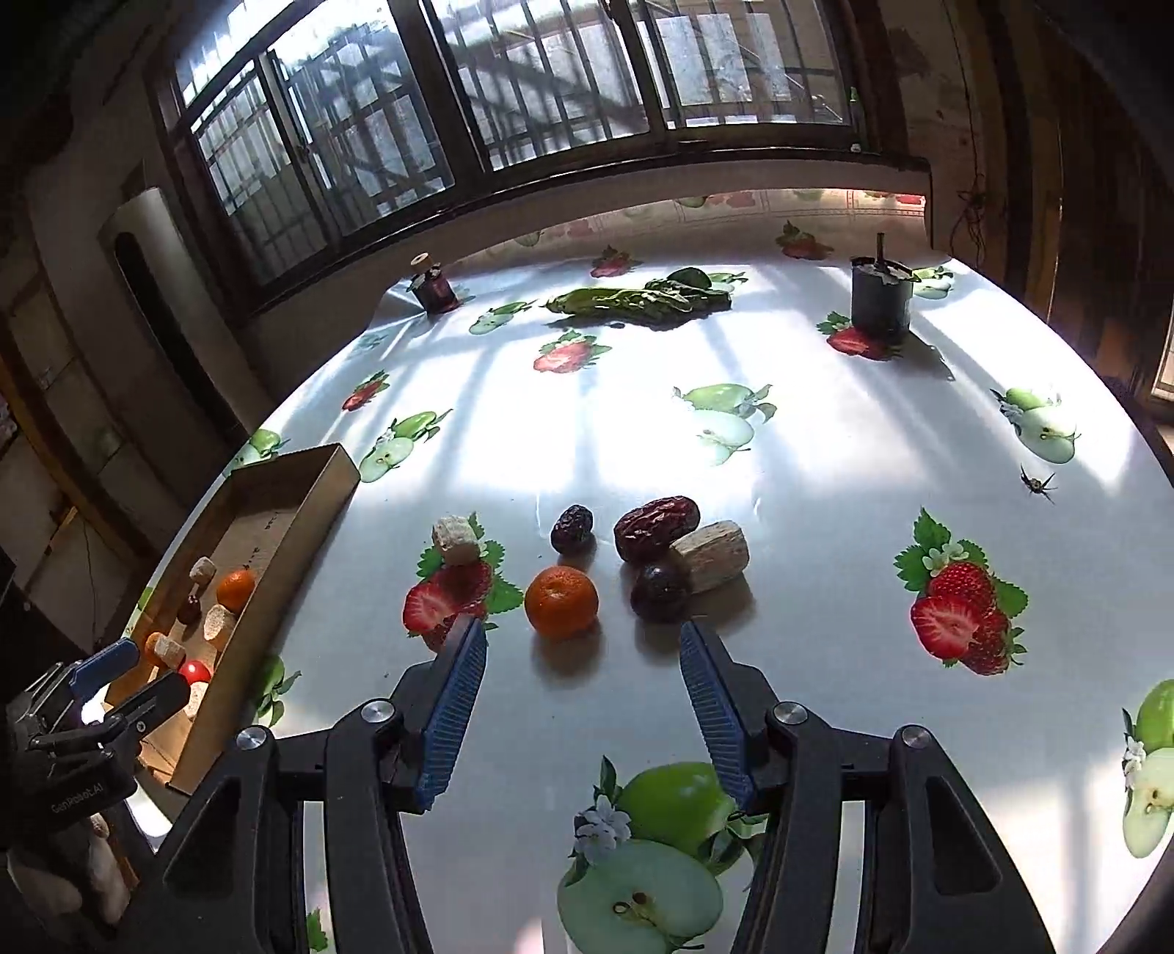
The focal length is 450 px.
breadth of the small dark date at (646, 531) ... 2.4 cm
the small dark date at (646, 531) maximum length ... 4.4 cm
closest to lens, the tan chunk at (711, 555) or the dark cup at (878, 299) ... The tan chunk
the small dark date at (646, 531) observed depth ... 20.4 cm
